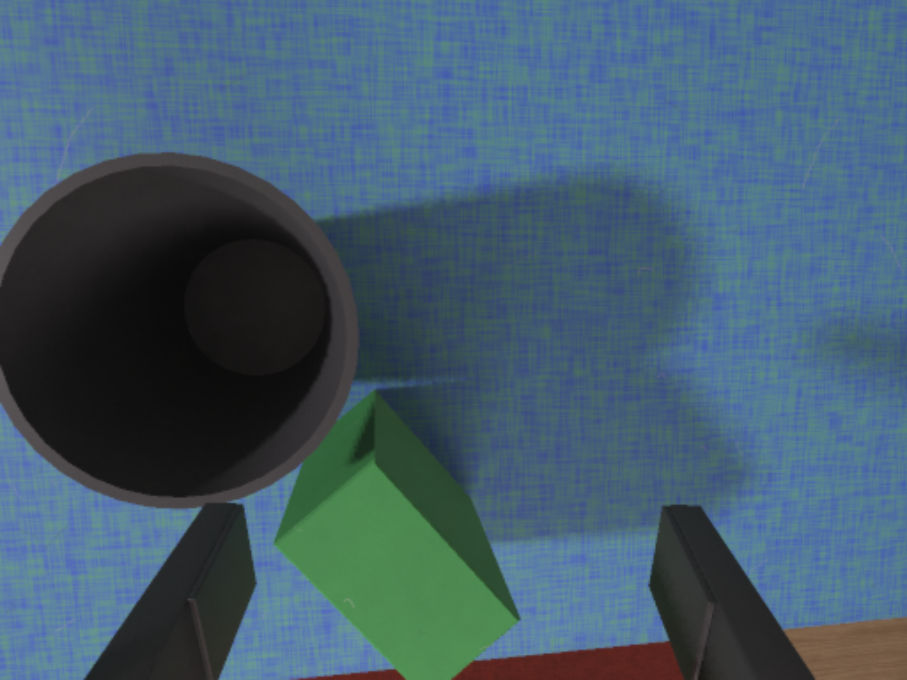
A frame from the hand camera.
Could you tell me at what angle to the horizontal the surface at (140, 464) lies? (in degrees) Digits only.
83

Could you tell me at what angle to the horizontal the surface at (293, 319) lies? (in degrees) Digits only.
0

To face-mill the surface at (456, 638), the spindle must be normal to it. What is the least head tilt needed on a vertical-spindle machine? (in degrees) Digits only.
0

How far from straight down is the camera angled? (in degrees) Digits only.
10

